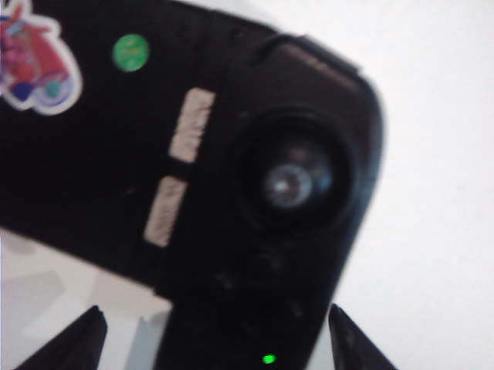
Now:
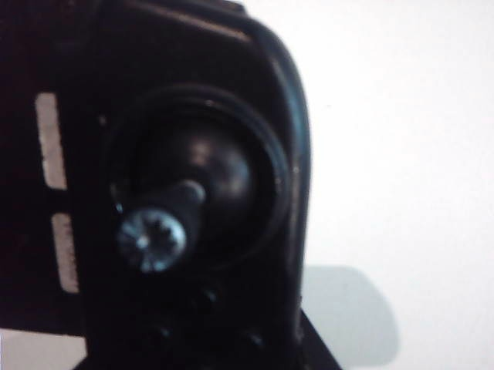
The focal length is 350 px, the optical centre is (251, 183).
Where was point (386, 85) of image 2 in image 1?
out of view
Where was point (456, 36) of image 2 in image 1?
out of view
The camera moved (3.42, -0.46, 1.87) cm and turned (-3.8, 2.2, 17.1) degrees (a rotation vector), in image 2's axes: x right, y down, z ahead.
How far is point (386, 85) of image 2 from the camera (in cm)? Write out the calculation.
Match in image 1: out of view, so can't triangulate
Estimated depth ≈ 9.0 cm
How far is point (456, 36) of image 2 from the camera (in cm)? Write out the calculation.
Match in image 1: out of view, so can't triangulate
Estimated depth ≈ 8.5 cm
